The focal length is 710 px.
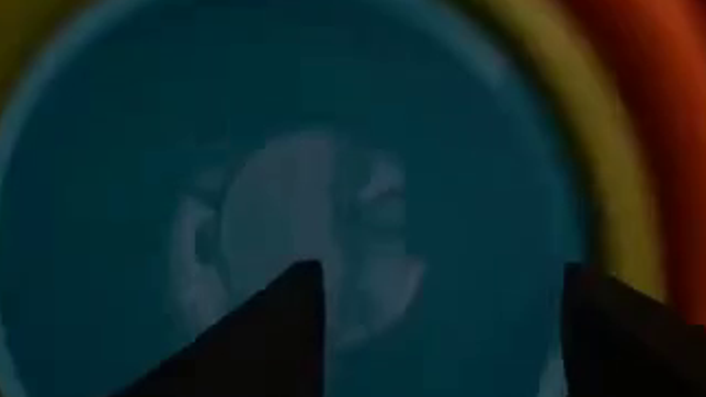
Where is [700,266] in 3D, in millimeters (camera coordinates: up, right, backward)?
(-13, 66, -133)

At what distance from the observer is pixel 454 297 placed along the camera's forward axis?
175 millimetres

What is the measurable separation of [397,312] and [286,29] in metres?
0.08

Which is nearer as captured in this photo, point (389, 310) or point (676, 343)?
point (676, 343)

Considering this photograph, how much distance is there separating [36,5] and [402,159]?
0.335 ft

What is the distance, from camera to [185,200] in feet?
0.67

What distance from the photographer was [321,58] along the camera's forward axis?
0.592 feet

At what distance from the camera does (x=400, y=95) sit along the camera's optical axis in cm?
17.4

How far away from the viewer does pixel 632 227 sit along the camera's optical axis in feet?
0.46

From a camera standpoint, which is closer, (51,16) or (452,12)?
(452,12)

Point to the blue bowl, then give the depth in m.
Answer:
(108, 246), 0.203 m

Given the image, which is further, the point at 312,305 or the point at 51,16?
the point at 51,16

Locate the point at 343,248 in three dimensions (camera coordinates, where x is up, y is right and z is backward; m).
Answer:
(-0.013, -0.003, -0.192)

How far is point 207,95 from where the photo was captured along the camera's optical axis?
0.19 m

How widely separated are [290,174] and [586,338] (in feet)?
0.38

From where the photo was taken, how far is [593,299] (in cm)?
9.0

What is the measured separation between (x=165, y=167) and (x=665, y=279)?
0.13m

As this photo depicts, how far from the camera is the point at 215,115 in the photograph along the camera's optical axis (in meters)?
0.19
